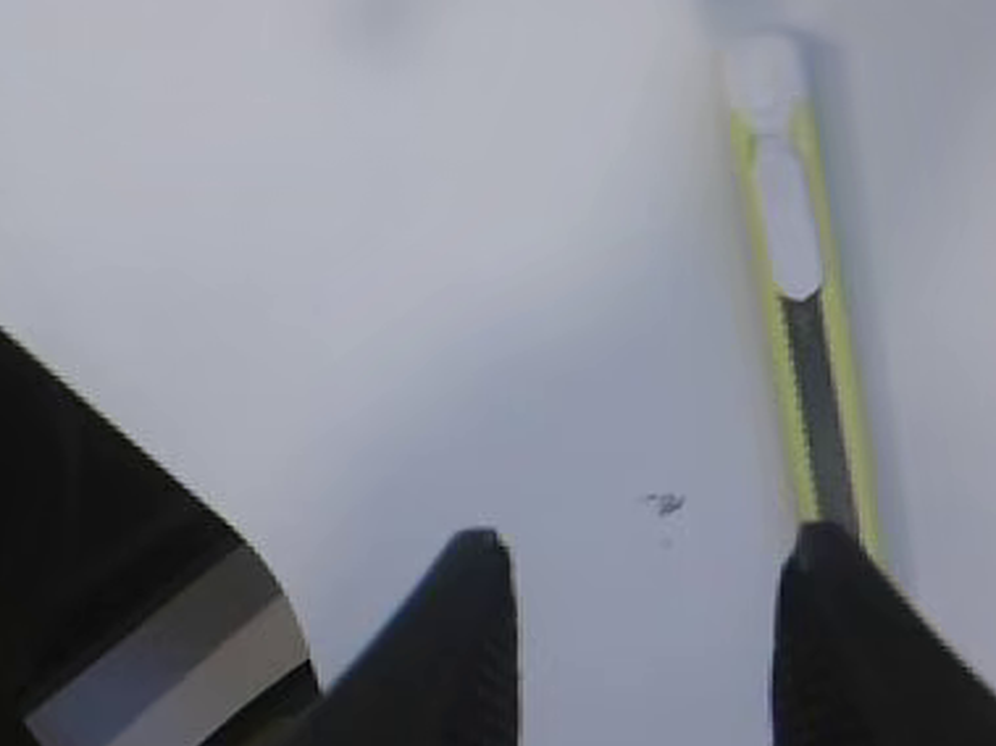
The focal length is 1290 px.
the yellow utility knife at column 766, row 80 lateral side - Right
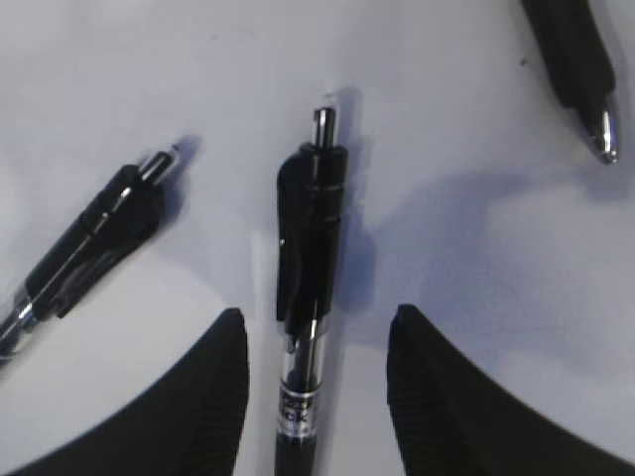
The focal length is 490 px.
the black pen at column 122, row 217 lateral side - Left
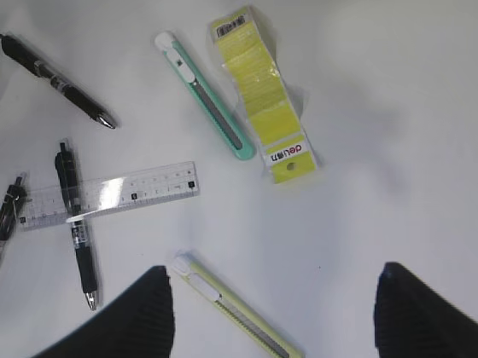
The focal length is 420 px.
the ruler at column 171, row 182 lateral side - Left
